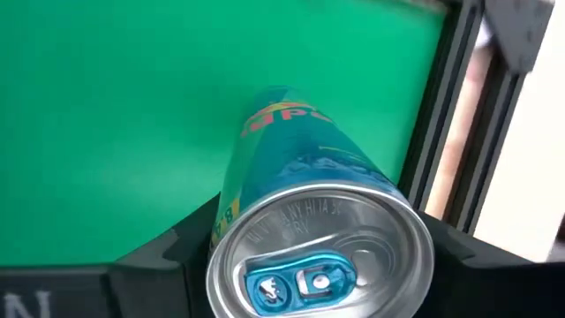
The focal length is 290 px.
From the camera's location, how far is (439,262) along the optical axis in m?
0.065

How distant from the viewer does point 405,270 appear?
71 millimetres

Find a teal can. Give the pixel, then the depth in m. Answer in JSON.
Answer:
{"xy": [300, 203], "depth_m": 0.064}

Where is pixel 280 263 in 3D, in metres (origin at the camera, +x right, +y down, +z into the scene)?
(0.000, 0.024, 0.065)

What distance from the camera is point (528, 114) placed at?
26.4cm

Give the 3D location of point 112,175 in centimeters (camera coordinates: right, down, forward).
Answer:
(-13.8, 1.6, 23.5)

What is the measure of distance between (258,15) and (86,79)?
0.471ft

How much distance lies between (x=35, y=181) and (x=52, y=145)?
33mm

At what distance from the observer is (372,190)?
6.3 centimetres

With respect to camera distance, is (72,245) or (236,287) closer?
(236,287)

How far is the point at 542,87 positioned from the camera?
26.1cm

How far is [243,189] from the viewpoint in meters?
0.070

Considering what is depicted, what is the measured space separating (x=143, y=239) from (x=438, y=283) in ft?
0.794

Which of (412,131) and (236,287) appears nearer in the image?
(236,287)

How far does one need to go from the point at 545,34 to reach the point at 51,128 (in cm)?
42.6

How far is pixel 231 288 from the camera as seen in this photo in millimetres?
66

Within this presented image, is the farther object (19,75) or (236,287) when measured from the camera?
(19,75)

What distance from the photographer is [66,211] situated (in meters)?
0.236
